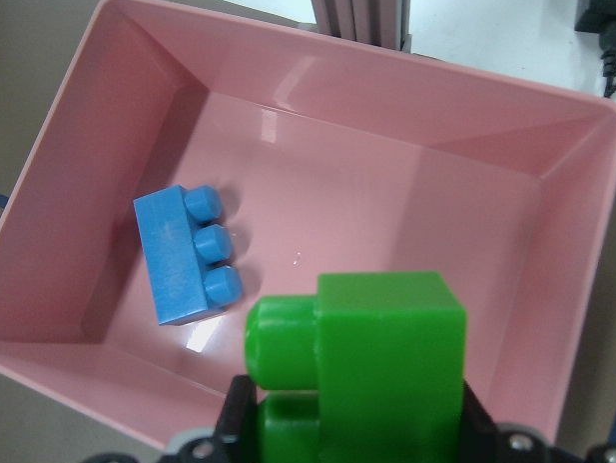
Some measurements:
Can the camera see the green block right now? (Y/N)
Y
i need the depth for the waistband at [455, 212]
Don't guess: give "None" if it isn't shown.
None
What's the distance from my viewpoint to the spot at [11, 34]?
about 44.5 centimeters
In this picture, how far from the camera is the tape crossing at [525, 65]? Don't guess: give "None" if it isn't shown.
None
